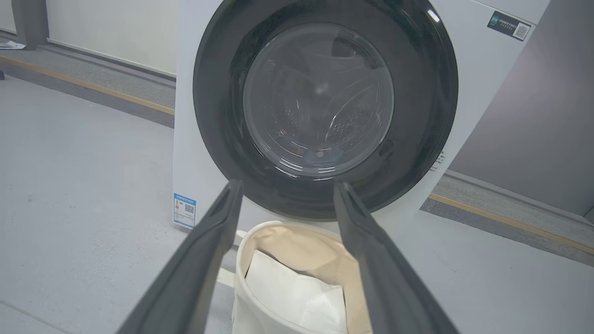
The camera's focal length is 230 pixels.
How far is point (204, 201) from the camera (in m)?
0.632
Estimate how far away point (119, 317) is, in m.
0.477
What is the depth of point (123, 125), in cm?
119.5
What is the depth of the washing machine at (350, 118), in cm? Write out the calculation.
Physical size: about 62.9 cm
Edges: (175, 118), (479, 118)
Size in pixels = 479 - 175 = 304 px
Distance from the camera = focal length * physical size / size in pixels = 230 * 62.9 / 304 = 47.6 cm
